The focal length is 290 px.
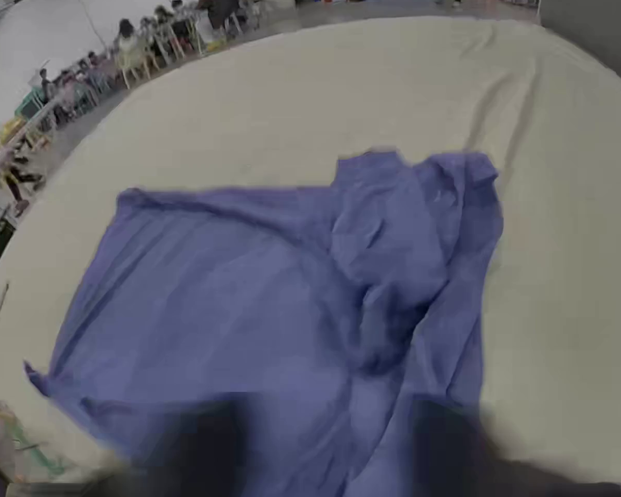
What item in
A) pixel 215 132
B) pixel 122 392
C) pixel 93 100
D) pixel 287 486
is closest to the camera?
pixel 287 486

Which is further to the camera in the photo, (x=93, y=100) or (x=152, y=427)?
(x=93, y=100)

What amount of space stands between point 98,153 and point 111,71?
5.96 metres

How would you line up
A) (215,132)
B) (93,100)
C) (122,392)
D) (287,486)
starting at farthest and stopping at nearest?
(93,100), (215,132), (122,392), (287,486)

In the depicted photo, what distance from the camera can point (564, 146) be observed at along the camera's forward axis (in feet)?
0.97

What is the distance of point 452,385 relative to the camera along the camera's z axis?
17.7 cm

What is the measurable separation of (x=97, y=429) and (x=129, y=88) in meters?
6.17

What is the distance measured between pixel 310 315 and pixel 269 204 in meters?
0.16

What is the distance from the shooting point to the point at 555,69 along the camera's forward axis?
0.44 metres

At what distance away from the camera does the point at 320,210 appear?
0.31 m

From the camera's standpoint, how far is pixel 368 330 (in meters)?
0.21

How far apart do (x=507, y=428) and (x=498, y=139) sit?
0.35 metres

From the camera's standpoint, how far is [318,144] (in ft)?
1.36

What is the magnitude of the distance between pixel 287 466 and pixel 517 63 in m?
0.82

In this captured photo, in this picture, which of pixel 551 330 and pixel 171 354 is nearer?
pixel 551 330

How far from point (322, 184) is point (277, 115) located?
0.799 feet

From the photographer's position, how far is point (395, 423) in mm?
169

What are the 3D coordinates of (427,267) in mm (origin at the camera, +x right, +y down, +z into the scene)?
(93, 15, 221)

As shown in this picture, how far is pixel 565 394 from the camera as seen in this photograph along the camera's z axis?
0.15 m

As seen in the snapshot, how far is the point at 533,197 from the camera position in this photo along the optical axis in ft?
0.86

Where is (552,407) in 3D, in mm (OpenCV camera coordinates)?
(183, 119, 150)

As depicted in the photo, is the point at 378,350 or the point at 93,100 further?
the point at 93,100

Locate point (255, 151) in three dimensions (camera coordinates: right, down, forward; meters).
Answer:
(-0.089, -0.156, 0.452)
